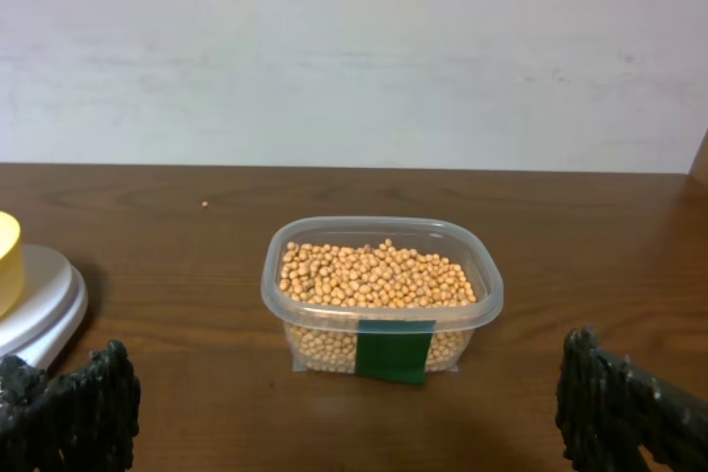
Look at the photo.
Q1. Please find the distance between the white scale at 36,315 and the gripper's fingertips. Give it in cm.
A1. 28.2

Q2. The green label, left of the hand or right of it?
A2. right

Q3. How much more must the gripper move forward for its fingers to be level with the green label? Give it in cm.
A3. 14.4

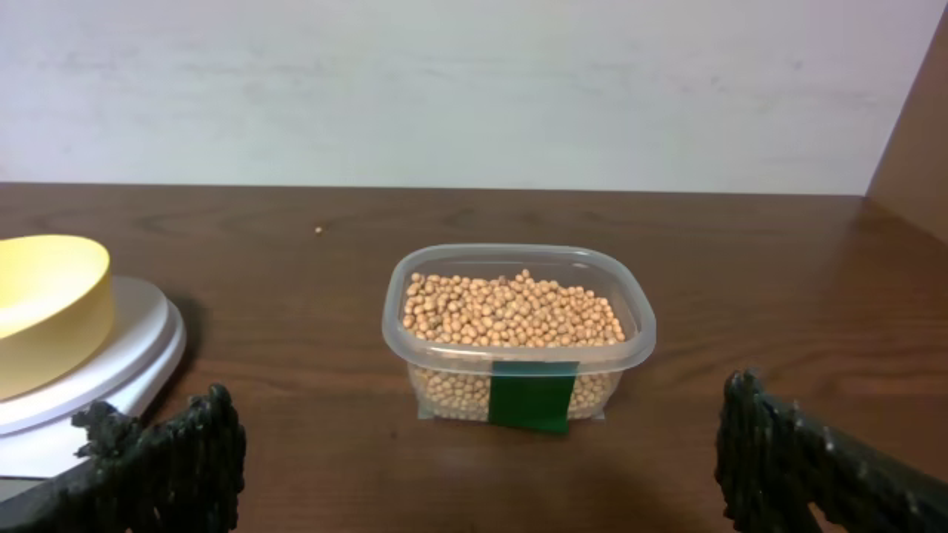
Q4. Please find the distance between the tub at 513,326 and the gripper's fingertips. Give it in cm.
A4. 19.5

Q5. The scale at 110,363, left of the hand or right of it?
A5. left

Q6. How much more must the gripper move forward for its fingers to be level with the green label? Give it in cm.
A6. 14.4

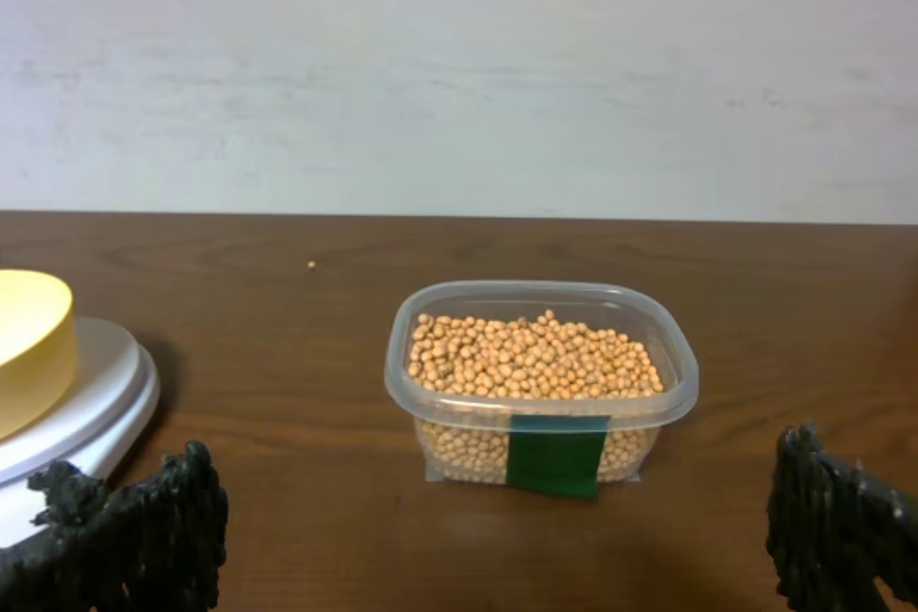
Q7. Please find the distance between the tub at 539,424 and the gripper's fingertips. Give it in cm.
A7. 15.7

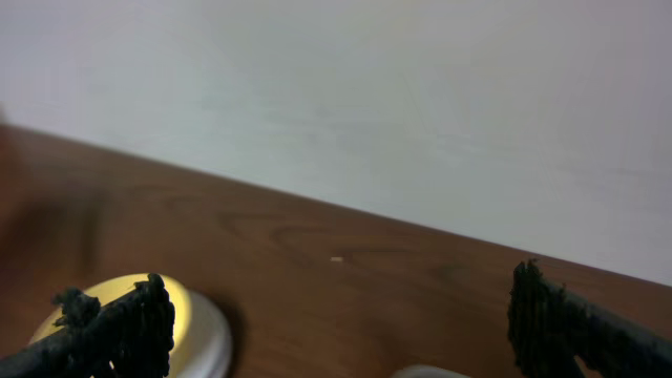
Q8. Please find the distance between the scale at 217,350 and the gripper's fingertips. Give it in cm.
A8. 28.2

